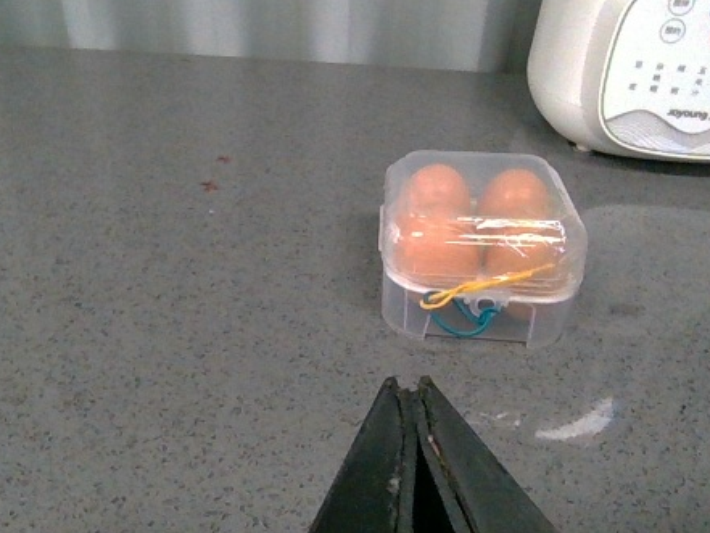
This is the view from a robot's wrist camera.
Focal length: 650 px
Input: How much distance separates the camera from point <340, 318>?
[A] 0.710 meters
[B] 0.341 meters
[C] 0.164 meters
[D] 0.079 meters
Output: [B]
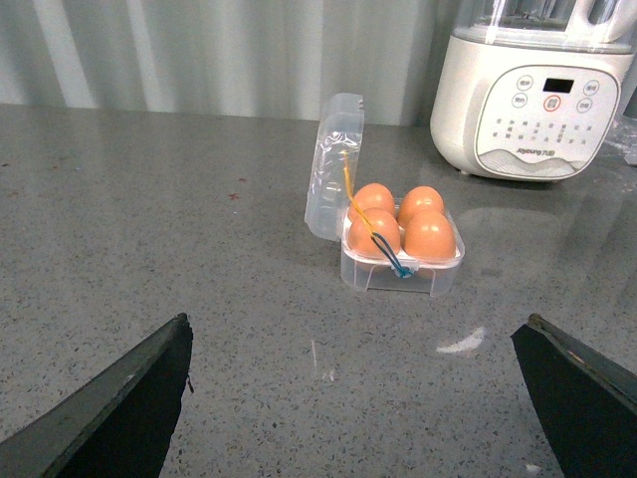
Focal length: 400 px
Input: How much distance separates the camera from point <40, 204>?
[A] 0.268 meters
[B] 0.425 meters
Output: [B]
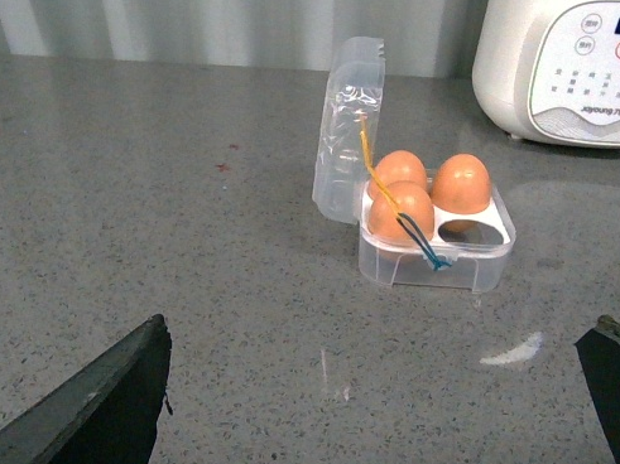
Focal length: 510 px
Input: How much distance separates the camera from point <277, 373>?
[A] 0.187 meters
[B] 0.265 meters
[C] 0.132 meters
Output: [B]
